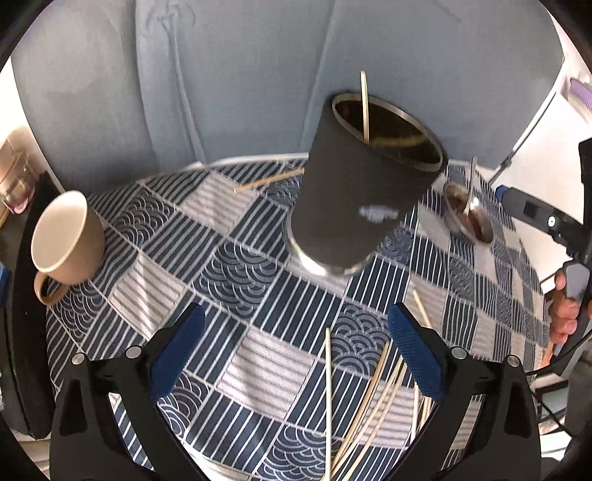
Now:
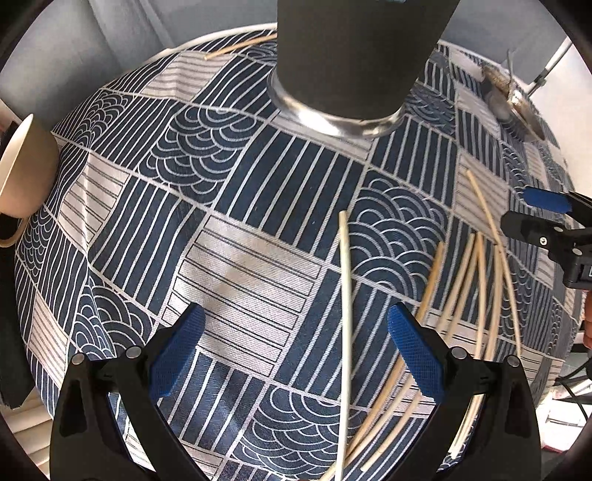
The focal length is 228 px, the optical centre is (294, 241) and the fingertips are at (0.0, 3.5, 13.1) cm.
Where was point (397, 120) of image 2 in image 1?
[368, 260]
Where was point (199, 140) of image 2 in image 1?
[237, 272]
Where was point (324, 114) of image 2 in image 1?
[319, 262]
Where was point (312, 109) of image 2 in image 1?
[312, 257]
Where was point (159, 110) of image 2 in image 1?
[201, 235]
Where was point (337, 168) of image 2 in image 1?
[325, 302]
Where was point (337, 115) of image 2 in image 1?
[328, 264]
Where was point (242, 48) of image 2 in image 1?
[262, 186]
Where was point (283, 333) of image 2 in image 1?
[293, 395]
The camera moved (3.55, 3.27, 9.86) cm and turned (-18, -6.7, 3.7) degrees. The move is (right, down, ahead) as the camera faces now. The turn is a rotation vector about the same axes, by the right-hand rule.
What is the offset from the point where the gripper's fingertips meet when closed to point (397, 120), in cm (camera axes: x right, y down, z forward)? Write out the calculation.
Match in image 1: (368, 260)
Lens distortion: too large to triangulate
Depth by eye ≈ 15.1 cm
Right of the camera ≈ 8.3 cm
Down from the camera ≈ -9.7 cm
From the fingertips = (right, down, depth) - fingertips = (8.3, -9.7, 15.1) - (0.0, 3.5, 13.1) = (8.3, -13.2, 2.0) cm
Would the fingertips close on that exact spot? no
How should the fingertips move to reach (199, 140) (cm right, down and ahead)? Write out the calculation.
Match in image 1: (237, 272)
Lens distortion: too large to triangulate
Depth by eye ≈ 13.8 cm
Right of the camera ≈ -6.6 cm
Down from the camera ≈ -7.0 cm
From the fingertips = (right, down, depth) - fingertips = (-6.6, -7.0, 13.8) - (0.0, 3.5, 13.1) = (-6.6, -10.5, 0.7) cm
Would the fingertips close on that exact spot? no
